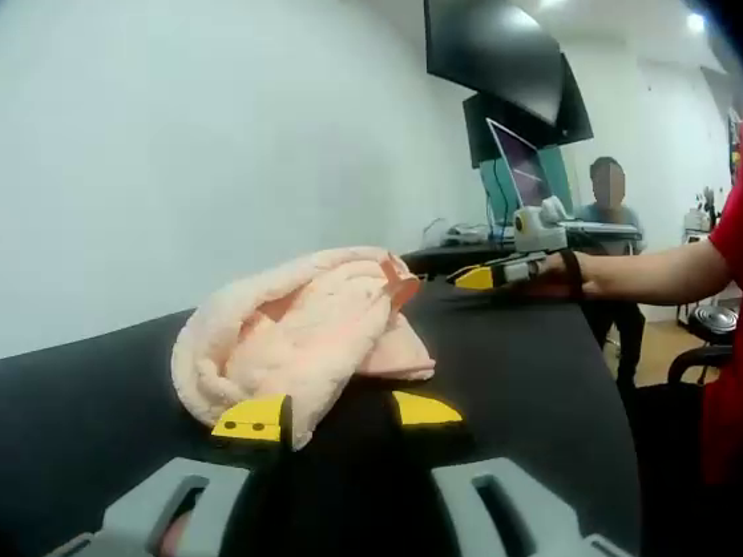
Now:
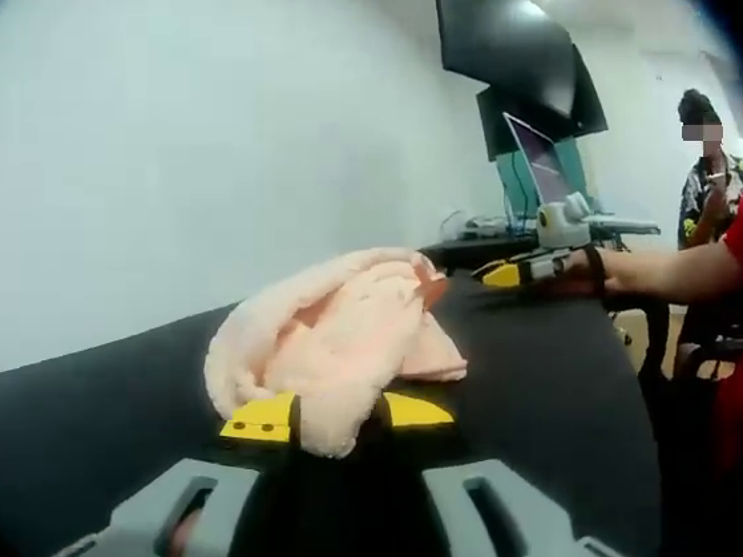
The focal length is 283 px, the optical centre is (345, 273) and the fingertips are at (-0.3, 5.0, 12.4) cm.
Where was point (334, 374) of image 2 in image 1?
[296, 367]
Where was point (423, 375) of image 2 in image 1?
[390, 373]
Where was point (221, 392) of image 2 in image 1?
[186, 382]
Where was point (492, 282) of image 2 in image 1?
[465, 285]
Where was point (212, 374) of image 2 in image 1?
[178, 364]
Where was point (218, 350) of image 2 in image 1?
[185, 340]
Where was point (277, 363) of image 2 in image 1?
[239, 354]
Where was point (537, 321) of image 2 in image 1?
[513, 324]
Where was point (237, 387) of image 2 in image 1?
[200, 376]
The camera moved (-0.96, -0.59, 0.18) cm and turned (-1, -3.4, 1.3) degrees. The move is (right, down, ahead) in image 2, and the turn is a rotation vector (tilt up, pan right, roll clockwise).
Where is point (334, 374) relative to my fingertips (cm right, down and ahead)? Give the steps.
Match in image 1: (296, 367)
Lens distortion: too large to triangulate
Depth by eye ≈ 13.6 cm
Right of the camera ≈ -0.6 cm
Down from the camera ≈ 5.1 cm
From the fingertips = (right, down, depth) − fingertips = (-0.6, 5.1, 13.6) − (-0.3, 5.0, 12.4) = (-0.3, 0.1, 1.2) cm
Would the fingertips close on that exact spot? maybe
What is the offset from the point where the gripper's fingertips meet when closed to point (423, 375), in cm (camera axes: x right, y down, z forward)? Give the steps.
Match in image 1: (390, 373)
Lens distortion: too large to triangulate
Depth by eye ≈ 18.2 cm
Right of the camera ≈ 5.4 cm
Down from the camera ≈ 7.1 cm
From the fingertips = (right, down, depth) − fingertips = (5.4, 7.1, 18.2) − (-0.3, 5.0, 12.4) = (5.7, 2.1, 5.8) cm
Would the fingertips close on that exact spot? no
